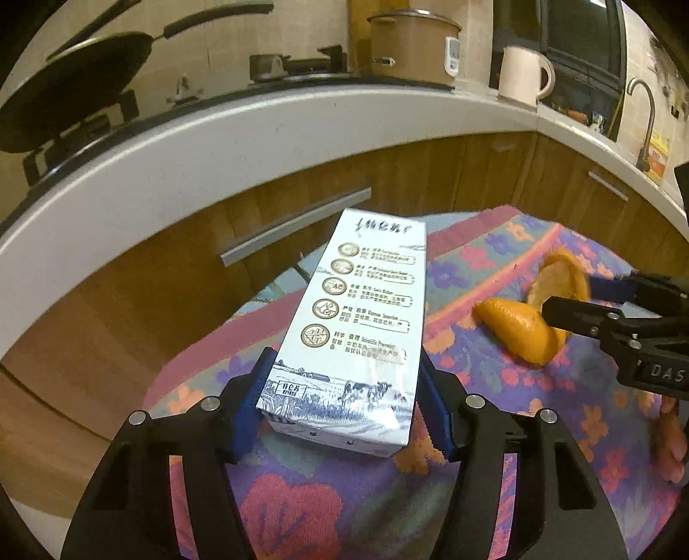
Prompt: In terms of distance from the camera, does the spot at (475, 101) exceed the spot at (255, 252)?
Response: yep

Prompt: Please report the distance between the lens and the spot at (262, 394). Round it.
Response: 0.09 m

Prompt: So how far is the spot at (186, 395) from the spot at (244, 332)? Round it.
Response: 0.05 m

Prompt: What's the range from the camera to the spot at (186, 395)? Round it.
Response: 0.12 m

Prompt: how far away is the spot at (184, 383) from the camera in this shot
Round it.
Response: 0.13 m

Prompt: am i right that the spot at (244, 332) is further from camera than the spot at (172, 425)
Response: yep

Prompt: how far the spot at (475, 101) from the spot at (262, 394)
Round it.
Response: 0.38 m

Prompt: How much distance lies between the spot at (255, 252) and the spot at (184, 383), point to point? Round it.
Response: 0.11 m

